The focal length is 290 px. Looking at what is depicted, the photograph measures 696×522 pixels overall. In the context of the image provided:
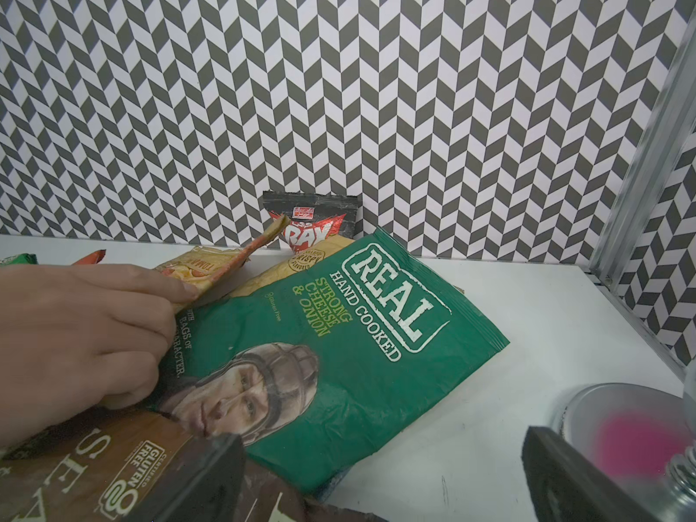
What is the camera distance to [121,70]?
43.6cm

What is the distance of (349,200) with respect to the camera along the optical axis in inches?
17.85

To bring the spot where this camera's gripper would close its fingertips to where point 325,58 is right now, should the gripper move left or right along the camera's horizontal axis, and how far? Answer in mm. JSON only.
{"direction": "left", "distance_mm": 37}

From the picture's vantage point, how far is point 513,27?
1.138ft

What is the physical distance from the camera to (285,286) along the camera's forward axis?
28.1cm

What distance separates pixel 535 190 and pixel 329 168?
0.307m

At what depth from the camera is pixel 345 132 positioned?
0.426 m

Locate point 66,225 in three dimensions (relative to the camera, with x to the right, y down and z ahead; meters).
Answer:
(-0.530, -0.061, 0.574)

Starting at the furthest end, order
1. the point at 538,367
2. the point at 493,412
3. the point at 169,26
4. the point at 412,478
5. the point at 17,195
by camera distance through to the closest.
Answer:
1. the point at 17,195
2. the point at 169,26
3. the point at 538,367
4. the point at 493,412
5. the point at 412,478

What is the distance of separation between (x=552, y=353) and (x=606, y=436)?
89mm

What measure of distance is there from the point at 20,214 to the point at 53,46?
1.053ft

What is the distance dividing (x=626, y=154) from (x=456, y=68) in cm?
25.6

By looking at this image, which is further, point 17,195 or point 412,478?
point 17,195

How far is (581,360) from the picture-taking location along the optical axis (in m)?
0.284

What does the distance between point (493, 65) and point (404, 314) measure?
32.6 centimetres

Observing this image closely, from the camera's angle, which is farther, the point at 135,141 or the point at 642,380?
the point at 135,141

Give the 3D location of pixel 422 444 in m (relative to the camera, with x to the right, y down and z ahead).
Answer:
(0.056, 0.128, 0.211)

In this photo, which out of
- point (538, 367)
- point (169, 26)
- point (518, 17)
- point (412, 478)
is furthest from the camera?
point (169, 26)

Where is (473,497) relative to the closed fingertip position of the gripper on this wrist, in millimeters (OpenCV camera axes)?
(73, 90, 90)

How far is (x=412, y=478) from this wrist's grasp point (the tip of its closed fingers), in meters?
0.136

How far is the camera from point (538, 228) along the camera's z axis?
445 mm

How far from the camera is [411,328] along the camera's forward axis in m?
0.237

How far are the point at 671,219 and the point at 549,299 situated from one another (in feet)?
0.553

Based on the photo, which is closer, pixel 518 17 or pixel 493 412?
pixel 493 412

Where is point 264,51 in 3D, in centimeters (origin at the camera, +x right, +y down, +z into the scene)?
(-10.9, -25.6, 39.7)

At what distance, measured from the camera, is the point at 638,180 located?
0.380 metres

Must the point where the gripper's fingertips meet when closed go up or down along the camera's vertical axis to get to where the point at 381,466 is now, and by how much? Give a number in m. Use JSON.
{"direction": "down", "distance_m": 0.081}
